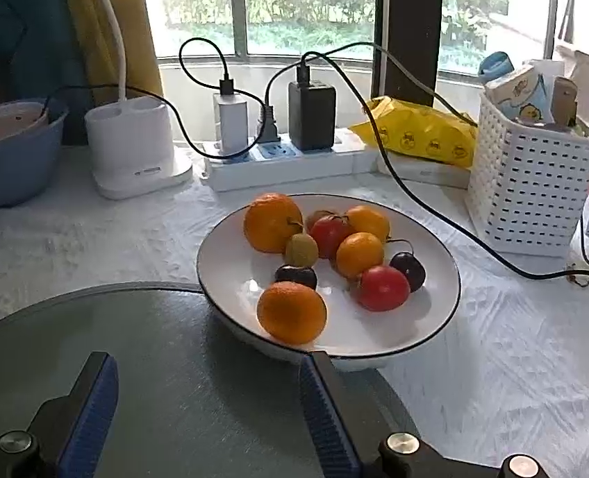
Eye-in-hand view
measured depth of pixel column 497, row 248 (cm): 34.6
camera-to-pixel column 313, row 30 distance (cm): 177.6
viewer distance to pixel column 242, row 368 (cm): 24.1
pixel column 51, row 73 distance to camera (cm): 43.3
Distance (pixel column 245, row 176, pixel column 331, row 8) (cm): 163.5
nearest pick (pixel column 245, row 176, pixel column 331, row 8): pixel column 245, row 176
pixel column 517, row 268 distance to camera (cm): 32.3
est. distance pixel column 313, row 30 to pixel column 51, row 73 (cm): 158.2
